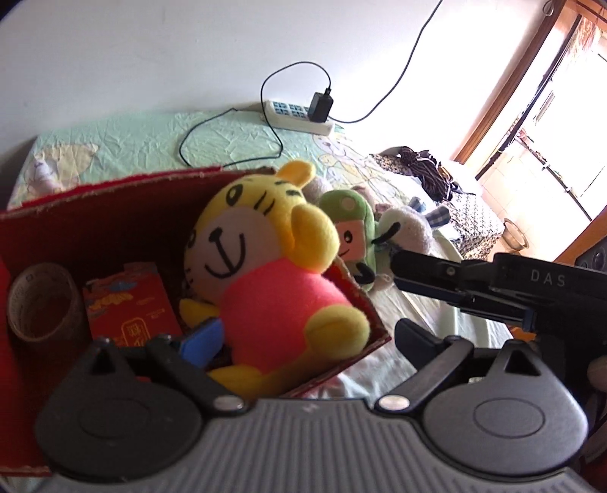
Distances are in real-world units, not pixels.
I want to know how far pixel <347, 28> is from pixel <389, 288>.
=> They're about 62.9 cm apart.
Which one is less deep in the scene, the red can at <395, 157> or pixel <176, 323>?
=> I'd need a view that shows the red can, and this one doesn't.
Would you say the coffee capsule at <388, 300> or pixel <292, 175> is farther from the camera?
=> There isn't a coffee capsule in this view.
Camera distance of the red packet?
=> That's 20.6 cm.
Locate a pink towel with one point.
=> No pink towel in view, so I can't say.
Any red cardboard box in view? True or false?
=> true
